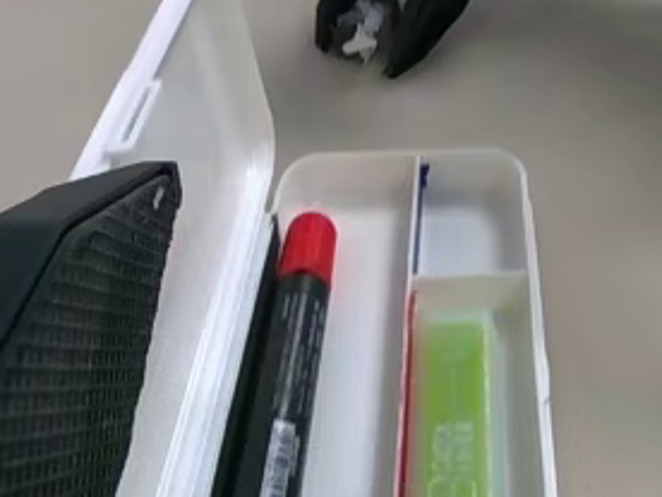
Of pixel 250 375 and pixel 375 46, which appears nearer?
pixel 250 375

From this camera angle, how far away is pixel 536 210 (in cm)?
35.0

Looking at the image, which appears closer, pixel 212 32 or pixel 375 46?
pixel 212 32

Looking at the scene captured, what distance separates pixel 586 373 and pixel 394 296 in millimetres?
69

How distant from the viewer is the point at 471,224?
0.329 m

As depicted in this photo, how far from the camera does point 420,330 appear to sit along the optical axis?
283mm

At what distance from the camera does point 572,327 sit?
305 mm

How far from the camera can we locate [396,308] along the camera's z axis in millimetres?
318

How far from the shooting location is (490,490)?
0.795 ft

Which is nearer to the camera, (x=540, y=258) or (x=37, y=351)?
(x=37, y=351)

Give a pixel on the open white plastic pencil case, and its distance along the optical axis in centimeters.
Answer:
[164,80], 24.7 centimeters

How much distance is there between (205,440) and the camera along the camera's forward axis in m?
0.262

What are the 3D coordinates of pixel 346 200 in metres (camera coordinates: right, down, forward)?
(0.006, -0.018, 0.344)

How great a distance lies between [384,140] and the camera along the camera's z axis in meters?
0.398

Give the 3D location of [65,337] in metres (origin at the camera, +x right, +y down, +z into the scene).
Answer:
(-0.020, 0.007, 0.077)

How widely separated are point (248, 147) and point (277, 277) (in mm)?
51

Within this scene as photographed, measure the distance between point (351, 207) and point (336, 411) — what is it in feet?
0.275

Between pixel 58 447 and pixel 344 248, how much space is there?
26.2cm
